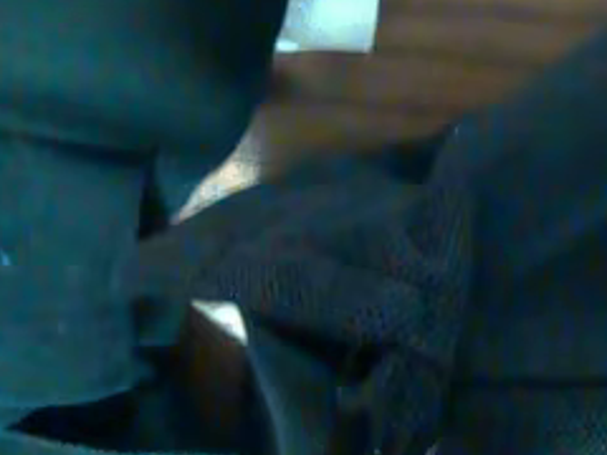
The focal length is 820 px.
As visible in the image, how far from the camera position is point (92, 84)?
13.5 cm

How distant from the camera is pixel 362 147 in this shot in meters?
0.167

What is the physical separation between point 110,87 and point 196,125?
0.64 inches

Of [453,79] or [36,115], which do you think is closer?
[36,115]

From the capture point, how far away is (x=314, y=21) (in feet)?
0.506

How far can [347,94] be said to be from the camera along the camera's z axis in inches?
6.53

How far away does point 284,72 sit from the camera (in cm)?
16.7

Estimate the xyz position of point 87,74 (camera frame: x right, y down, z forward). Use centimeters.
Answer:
(-3.4, -2.5, 13.4)

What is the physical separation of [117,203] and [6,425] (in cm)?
4.3

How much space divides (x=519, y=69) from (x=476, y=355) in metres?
0.057

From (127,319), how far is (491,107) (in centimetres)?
7.9

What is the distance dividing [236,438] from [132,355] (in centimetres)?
3.0

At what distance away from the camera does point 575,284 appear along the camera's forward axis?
0.151 meters

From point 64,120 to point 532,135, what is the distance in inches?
3.25

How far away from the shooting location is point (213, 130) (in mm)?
147

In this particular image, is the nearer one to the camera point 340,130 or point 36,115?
point 36,115

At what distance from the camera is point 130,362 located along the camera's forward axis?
0.152 metres

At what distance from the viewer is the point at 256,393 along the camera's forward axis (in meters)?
0.170

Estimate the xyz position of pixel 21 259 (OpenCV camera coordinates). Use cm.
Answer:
(-4.6, 0.5, 14.1)

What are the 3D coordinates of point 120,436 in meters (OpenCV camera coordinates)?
(-0.033, 0.038, 0.157)
